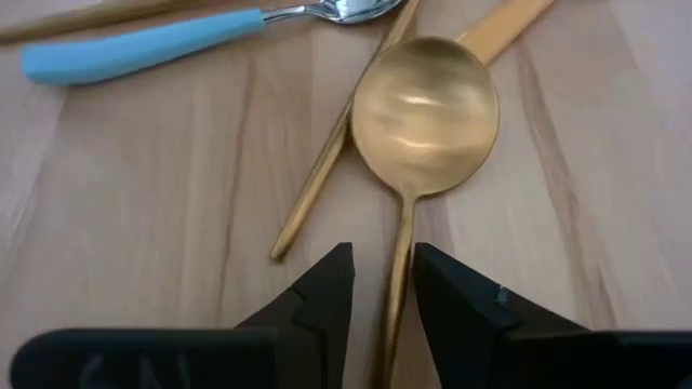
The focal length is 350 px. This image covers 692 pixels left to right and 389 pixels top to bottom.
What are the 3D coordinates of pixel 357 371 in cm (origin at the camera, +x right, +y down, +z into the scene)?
(0.3, 4.9, 9.7)

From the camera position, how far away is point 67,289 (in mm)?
108

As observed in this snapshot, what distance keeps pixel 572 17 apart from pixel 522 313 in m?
0.14

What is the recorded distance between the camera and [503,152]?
12.2 cm

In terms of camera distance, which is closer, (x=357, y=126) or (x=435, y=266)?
(x=435, y=266)

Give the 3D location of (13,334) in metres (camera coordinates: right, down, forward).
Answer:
(-0.099, 0.041, 0.102)

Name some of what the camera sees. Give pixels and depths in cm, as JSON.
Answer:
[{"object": "gold spoon", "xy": [425, 113], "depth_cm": 11.8}, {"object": "blue-handled spoon", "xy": [142, 45], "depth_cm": 13.3}]

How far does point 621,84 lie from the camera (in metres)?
0.13

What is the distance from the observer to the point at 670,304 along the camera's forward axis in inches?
3.92

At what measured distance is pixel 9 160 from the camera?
0.418 feet

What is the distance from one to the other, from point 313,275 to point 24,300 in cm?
9.6

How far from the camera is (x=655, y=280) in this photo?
0.10 m

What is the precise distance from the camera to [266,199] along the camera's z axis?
0.393ft

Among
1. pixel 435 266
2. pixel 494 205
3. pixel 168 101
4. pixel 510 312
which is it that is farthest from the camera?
pixel 168 101

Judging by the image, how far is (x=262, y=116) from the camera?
0.13 metres

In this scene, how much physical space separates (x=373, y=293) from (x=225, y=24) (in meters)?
0.12

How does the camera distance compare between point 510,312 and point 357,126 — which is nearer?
point 510,312

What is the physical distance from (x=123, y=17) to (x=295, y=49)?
78 mm
